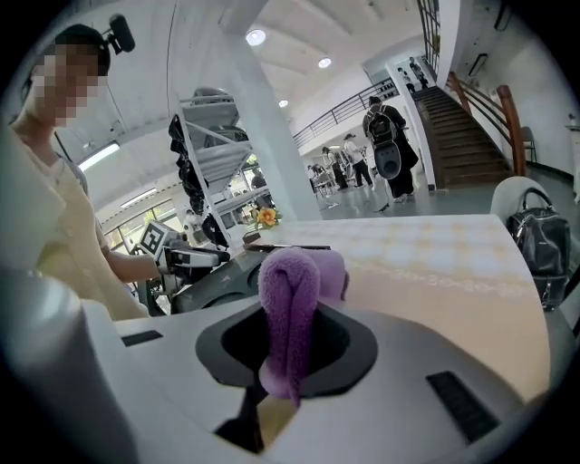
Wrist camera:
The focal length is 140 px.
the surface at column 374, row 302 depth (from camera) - 0.146 m
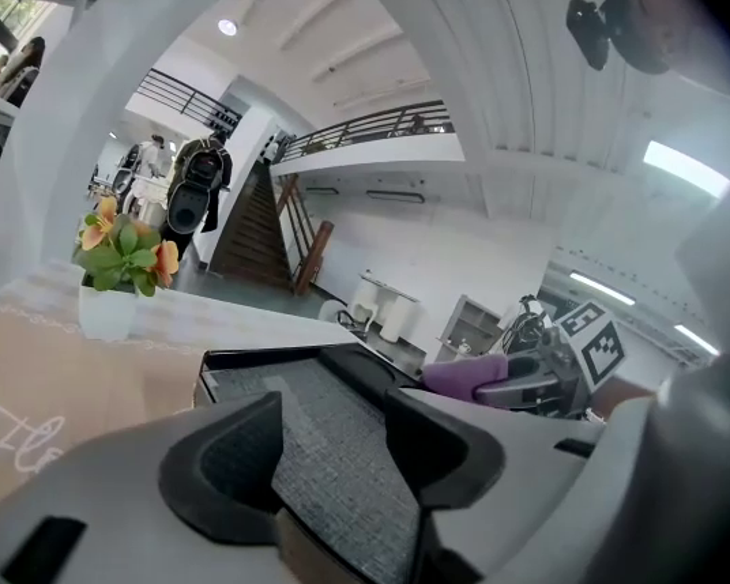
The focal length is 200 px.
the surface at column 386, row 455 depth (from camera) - 0.143 m
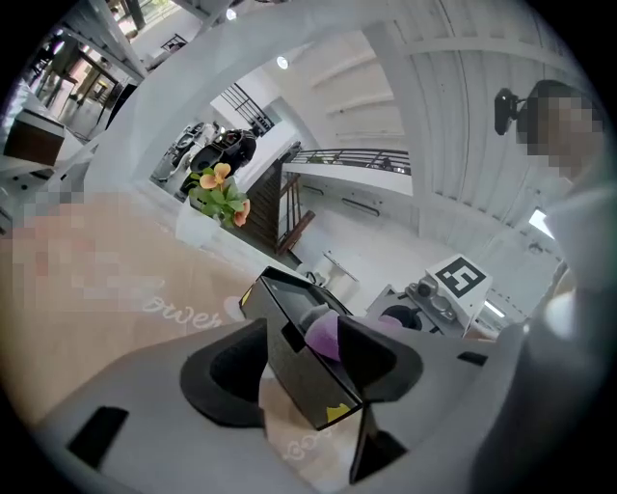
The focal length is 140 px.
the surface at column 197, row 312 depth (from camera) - 0.139 m
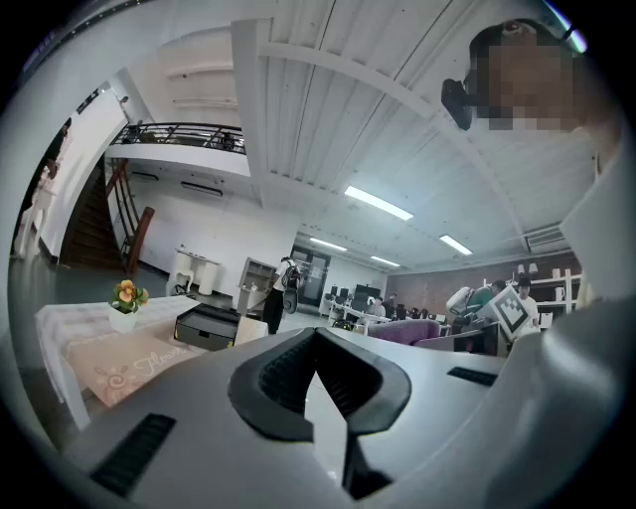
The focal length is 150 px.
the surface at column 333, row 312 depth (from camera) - 4.502 m
